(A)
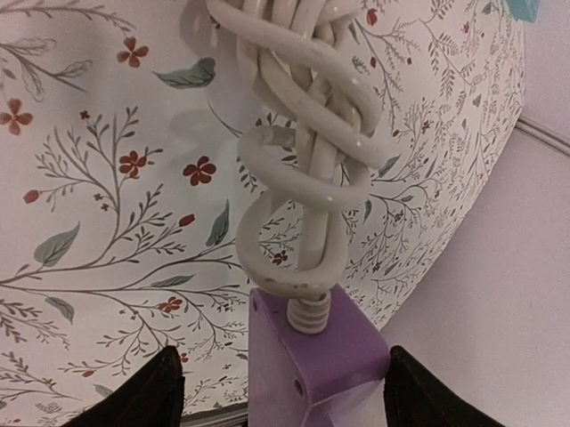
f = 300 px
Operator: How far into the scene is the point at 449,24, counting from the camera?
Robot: about 20.4 centimeters
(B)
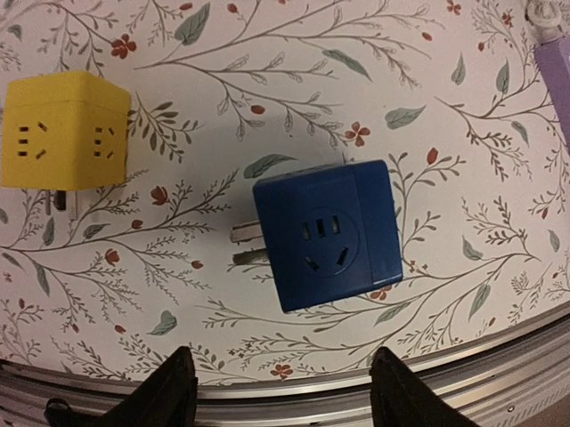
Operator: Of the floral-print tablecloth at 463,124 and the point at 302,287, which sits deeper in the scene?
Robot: the floral-print tablecloth at 463,124
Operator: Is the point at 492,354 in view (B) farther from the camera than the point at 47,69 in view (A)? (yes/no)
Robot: yes
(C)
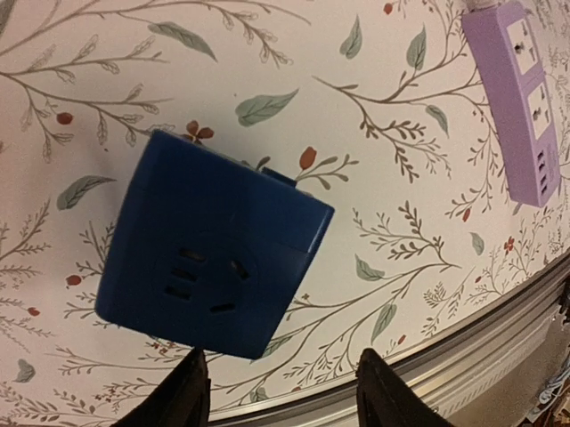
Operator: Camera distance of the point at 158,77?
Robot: about 11.7 centimeters
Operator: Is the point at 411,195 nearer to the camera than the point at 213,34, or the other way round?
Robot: the point at 213,34
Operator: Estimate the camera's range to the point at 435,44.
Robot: about 15.3 centimeters
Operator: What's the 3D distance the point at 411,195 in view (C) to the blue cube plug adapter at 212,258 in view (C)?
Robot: about 13.1 centimeters
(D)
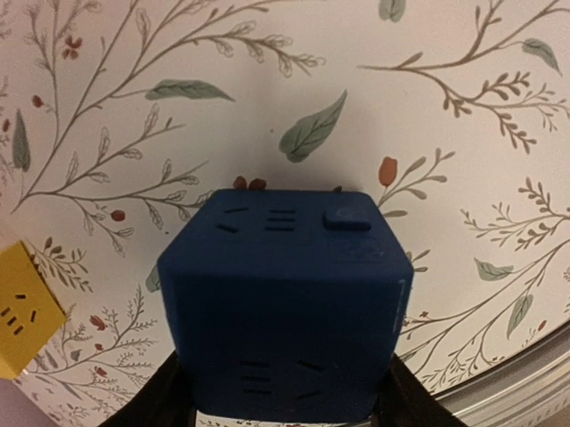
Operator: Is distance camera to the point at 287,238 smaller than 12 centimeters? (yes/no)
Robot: yes
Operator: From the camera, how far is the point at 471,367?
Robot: about 14.7 centimeters
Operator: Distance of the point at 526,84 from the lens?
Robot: about 9.1 centimeters
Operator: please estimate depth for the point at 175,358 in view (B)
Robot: about 8.2 centimeters
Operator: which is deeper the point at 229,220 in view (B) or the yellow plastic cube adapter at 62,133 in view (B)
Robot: the point at 229,220 in view (B)
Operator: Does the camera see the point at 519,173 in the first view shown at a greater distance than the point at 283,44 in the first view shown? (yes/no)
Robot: yes
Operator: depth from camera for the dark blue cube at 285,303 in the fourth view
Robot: about 6.5 centimeters
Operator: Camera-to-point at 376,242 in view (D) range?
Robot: about 7.5 centimeters
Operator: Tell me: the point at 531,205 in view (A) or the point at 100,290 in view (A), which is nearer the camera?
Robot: the point at 100,290 in view (A)
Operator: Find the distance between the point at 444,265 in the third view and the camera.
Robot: about 19.7 centimeters
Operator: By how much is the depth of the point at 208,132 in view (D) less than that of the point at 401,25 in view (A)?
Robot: 6.5 centimeters
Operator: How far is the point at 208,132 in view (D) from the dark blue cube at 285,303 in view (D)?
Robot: about 7.2 centimeters
